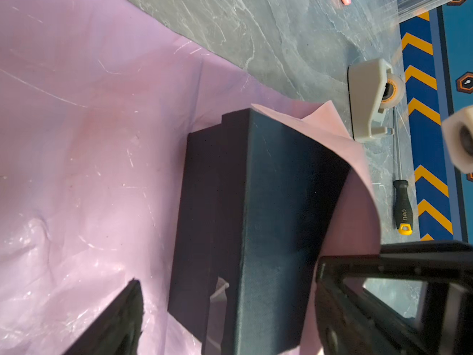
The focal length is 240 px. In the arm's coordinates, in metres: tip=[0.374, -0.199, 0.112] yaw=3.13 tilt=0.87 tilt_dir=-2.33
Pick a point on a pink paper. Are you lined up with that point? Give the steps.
Pink paper: at (53, 95)
Where the gripper would land if lowered vertically: (139, 249)
Gap right in the image ≈ -0.056 m
Gap up in the image ≈ 0.089 m
Image right, in the arm's axes = (cos(yaw), sin(yaw)) = (cos(3.13), sin(3.13)) = (-1.000, 0.012)
Image up, in the arm's axes = (-sin(yaw), cos(yaw)) = (-0.012, -1.000)
Move = gap right * image right + gap up * image up = -0.056 * (-1.000, 0.012) + 0.089 * (-0.012, -1.000) = (0.055, -0.090) m
Target = tip + move = (0.374, -0.199) + (0.055, -0.090) = (0.429, -0.289) m
Length of the move = sqrt(0.055^2 + (-0.090)^2) = 0.105 m
Lined up (within 0.02 m)? 0.105 >= 0.02, so no
